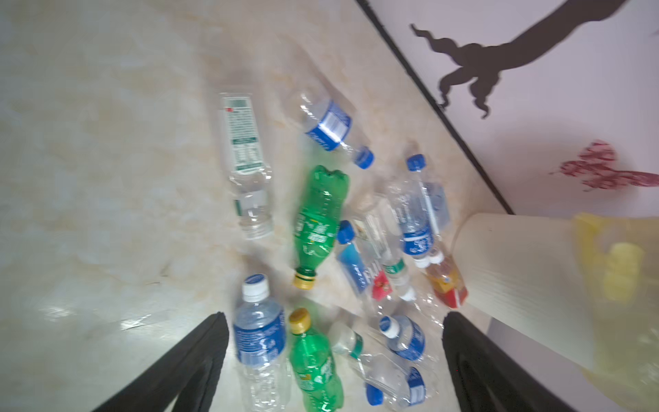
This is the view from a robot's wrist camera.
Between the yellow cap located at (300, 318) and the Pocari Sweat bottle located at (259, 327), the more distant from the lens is the yellow cap.
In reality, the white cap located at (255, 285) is 3cm wide.
